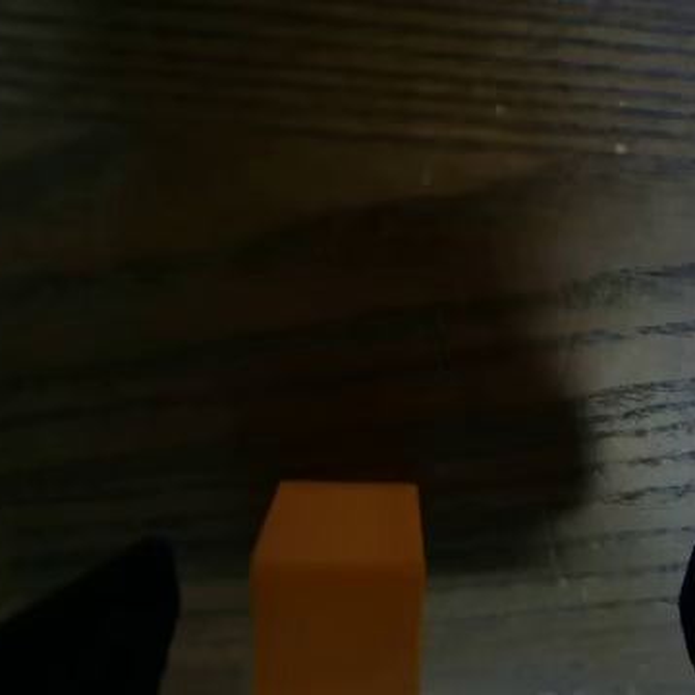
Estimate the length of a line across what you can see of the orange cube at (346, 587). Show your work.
Real span ~ 2.3 cm
Edges: (250, 587), (423, 587)
Span in the image = 423 - 250 = 173 px
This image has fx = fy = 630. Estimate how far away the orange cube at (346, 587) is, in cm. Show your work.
Depth = focal length * real span / span in the image = 630 * 2.3 / 173 = 8.4 cm
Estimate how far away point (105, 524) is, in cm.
11.6
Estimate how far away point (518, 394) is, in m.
0.114
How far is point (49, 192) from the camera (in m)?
0.102
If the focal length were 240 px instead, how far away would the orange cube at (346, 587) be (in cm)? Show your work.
Depth = focal length * real span / span in the image = 240 * 2.3 / 173 = 3.2 cm
